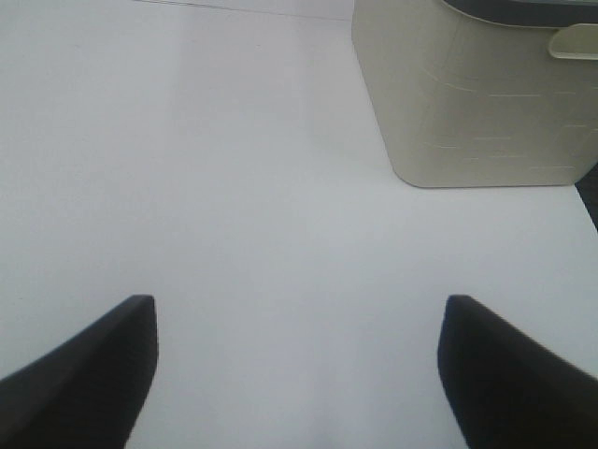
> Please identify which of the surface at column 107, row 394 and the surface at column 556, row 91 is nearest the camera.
The surface at column 107, row 394.
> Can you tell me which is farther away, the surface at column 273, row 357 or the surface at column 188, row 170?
The surface at column 188, row 170.
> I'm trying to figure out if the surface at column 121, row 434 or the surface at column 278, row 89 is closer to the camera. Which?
The surface at column 121, row 434.
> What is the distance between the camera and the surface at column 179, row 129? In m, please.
About 0.512 meters.
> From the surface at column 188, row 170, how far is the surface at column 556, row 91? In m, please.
About 0.342 meters.
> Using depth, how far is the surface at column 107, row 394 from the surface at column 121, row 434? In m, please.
About 0.014 meters.
